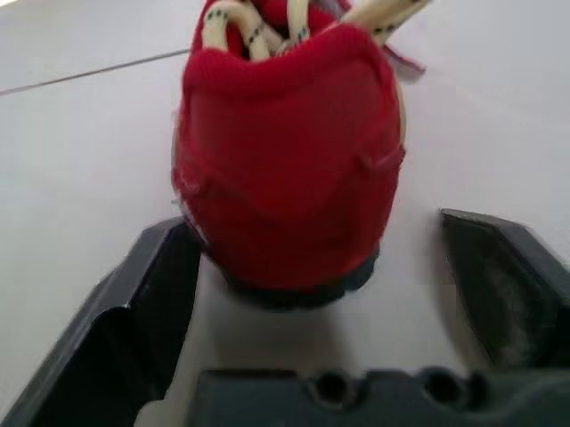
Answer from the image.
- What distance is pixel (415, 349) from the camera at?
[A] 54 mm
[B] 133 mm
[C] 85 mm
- C
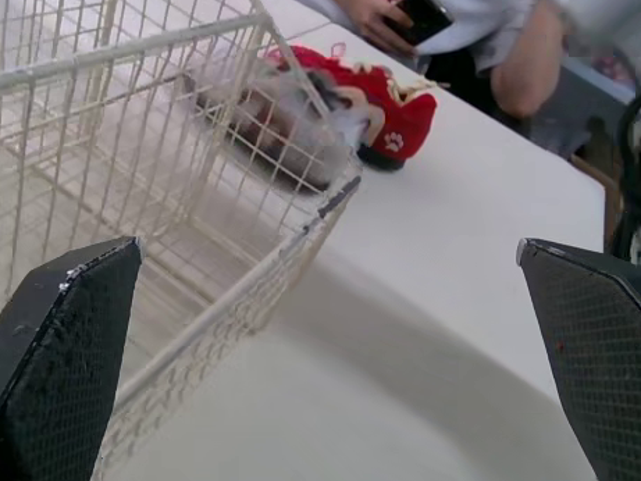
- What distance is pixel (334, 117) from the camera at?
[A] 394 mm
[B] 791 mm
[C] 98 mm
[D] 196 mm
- A
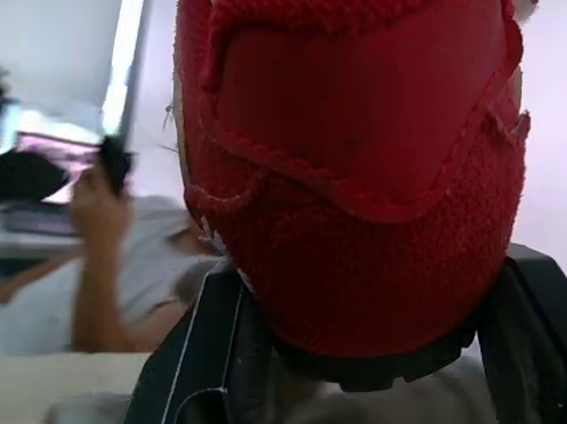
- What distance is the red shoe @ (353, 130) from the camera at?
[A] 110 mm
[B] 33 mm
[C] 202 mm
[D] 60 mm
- D
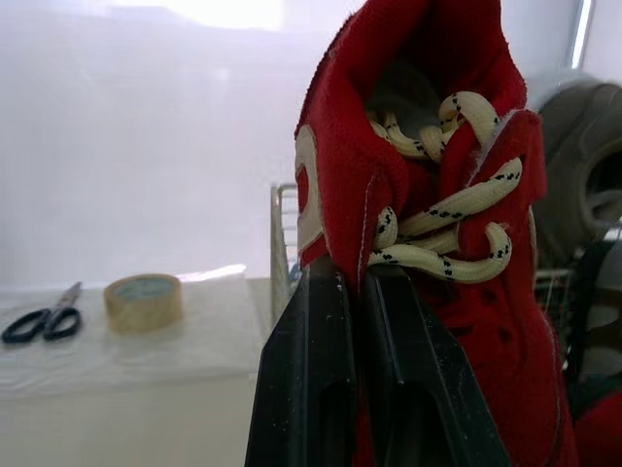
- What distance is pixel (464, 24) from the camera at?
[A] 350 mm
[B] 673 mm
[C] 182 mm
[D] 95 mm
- D
